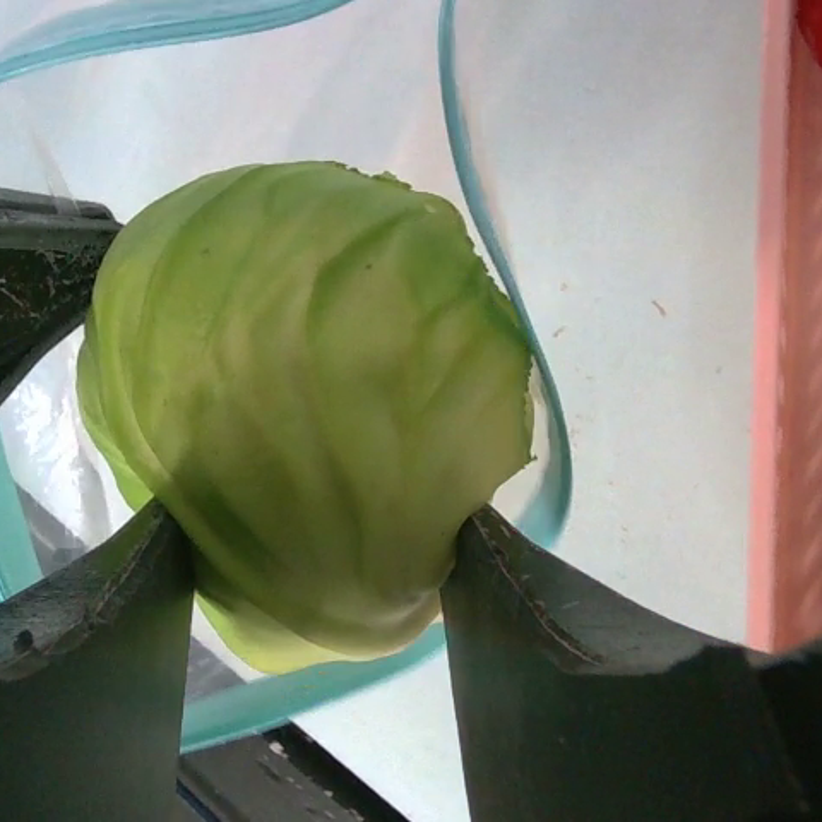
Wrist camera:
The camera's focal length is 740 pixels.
- the pale green cabbage near [312, 369] width, estimated: 7.2 centimeters.
- camera-to-pale green cabbage near [312, 369] distance: 10.5 centimeters.
